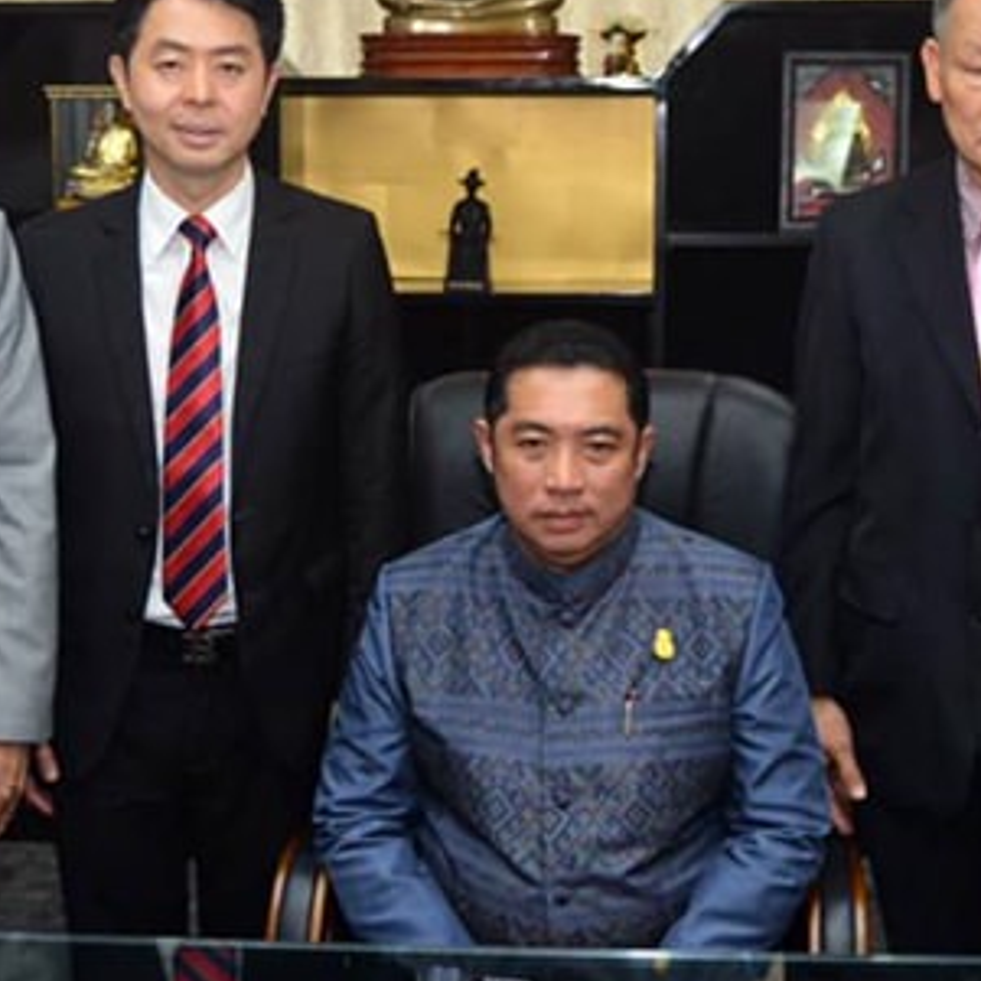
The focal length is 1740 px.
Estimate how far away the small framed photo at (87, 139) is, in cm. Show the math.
Opposite edges: (75, 85), (75, 205)
Real size: about 28.4 cm
Apparent size = 205 - 85 = 120 px
Distance = focal length * real size / apparent size = 1740 * 28.4 / 120 = 411.8 cm
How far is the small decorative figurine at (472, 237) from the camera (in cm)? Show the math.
Opposite edges: (471, 167), (468, 293)
Real size: about 28.7 cm
Apparent size = sqrt((471 - 468)^2 + (293 - 167)^2) = 126 px
Distance = focal length * real size / apparent size = 1740 * 28.7 / 126 = 396.3 cm
